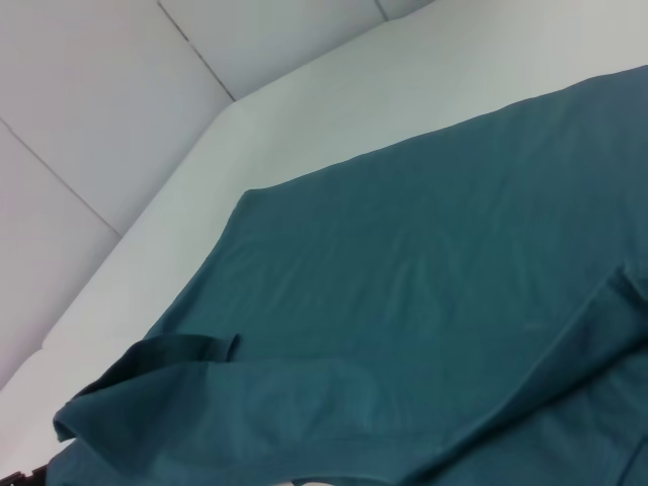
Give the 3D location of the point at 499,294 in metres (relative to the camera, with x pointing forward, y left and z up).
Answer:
(0.390, -0.108, -0.031)

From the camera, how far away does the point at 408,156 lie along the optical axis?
59.6 cm

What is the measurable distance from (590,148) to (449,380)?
204mm

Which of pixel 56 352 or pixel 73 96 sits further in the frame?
pixel 73 96

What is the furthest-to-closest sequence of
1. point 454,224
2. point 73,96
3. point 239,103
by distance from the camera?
point 239,103
point 73,96
point 454,224

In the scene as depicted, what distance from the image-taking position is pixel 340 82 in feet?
2.924

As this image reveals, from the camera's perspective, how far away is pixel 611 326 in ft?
1.032

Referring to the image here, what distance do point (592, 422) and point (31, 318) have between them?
2.653 feet

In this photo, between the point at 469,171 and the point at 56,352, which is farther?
the point at 56,352

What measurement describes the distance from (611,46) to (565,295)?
280 mm

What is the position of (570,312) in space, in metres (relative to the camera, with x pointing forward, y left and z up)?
(0.346, -0.135, -0.037)

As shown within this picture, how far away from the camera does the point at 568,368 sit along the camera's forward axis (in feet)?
1.020

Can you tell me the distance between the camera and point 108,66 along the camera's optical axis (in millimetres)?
1021

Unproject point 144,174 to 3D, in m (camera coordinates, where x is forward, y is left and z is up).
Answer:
(1.055, 0.317, 0.121)

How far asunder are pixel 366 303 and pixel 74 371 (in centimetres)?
42.0

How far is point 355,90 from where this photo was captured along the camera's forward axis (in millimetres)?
828

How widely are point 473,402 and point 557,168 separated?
198 millimetres

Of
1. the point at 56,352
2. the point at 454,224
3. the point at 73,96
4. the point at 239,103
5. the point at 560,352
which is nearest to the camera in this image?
the point at 560,352

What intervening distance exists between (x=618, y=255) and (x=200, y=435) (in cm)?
31.4

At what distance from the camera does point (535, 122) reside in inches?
19.98

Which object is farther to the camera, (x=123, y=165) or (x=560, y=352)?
(x=123, y=165)

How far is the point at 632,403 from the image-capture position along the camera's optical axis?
0.281m

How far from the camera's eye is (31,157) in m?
0.908
